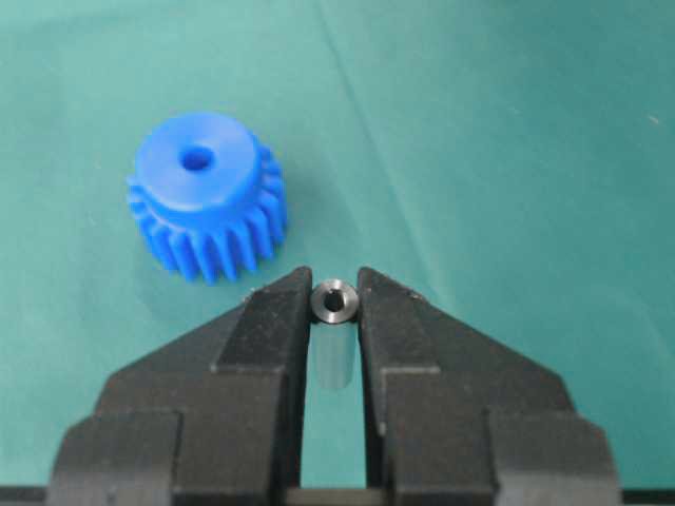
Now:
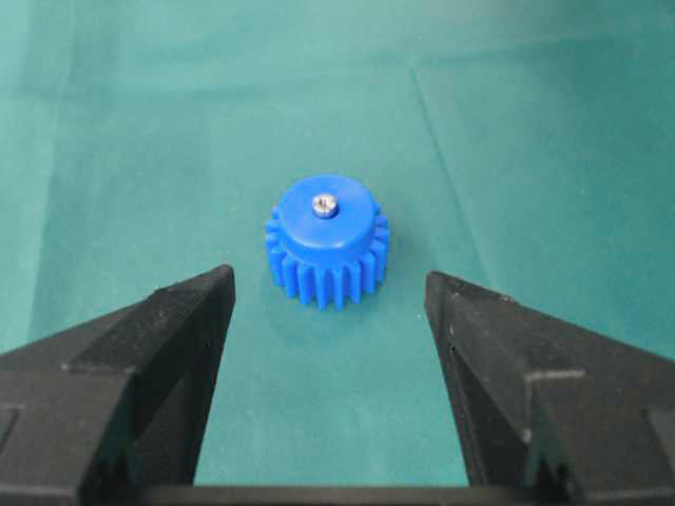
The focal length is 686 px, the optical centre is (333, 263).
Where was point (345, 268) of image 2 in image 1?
[229, 232]
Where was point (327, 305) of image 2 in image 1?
[217, 277]
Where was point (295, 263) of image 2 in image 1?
[165, 229]
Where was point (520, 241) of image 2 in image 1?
[445, 177]
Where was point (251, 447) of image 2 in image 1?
hidden
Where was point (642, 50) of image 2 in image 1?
out of view
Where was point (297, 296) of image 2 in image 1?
[178, 271]
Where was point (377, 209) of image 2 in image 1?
[264, 153]
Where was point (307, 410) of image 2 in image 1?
hidden
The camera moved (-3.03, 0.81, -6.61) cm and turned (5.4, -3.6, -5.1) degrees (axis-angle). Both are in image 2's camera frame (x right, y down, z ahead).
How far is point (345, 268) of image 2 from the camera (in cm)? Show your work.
Match in image 1: (229, 232)
Lens distortion: small
With the camera's turn undone = (229, 232) rotated by (-5.4, 3.6, 5.1) degrees = (273, 289)
Shift in x = 273 - 345 = -72 px
Pixels from centre = 273 - 333 = -60 px
Depth = (focal length × move right - pixels from centre × move ahead) / shift = (686 × (-3.03) - (-60) × (-6.61)) / (-72) = (-2078.58 - 396.6) / (-72) = -2475.18 / (-72) = 34.4 cm
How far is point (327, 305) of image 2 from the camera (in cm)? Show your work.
Match in image 1: (217, 277)
Lens distortion: small
With the camera's turn undone = (217, 277) rotated by (-5.4, 3.6, 5.1) degrees = (257, 333)
Shift in x = 257 - 327 = -70 px
Pixels from centre = 257 - 333 = -76 px
Depth = (focal length × move right - pixels from centre × move ahead) / shift = (686 × (-3.03) - (-76) × (-6.61)) / (-70) = (-2078.58 - 502.36) / (-70) = -2580.94 / (-70) = 36.9 cm
